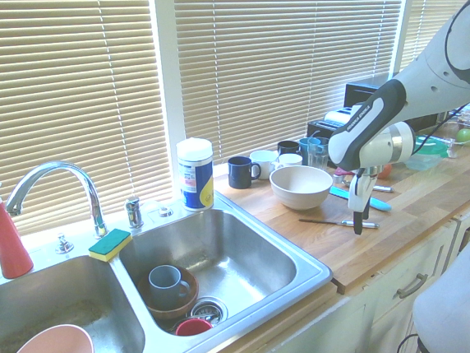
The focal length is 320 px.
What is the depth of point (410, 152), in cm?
68.1
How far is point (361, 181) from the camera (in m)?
0.78
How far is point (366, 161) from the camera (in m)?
0.68
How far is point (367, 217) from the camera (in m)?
0.92
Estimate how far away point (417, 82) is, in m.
0.51
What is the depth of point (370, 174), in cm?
79.6
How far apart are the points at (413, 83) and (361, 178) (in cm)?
32.3
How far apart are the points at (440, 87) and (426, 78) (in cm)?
2.4
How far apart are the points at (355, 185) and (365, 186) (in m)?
0.03
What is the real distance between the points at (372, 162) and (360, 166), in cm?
2.6
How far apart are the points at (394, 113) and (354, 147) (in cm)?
11.7
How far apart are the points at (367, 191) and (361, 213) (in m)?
0.06
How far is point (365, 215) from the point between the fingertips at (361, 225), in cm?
4.1
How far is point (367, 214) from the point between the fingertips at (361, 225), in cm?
4.3
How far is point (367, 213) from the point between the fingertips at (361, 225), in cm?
4.4
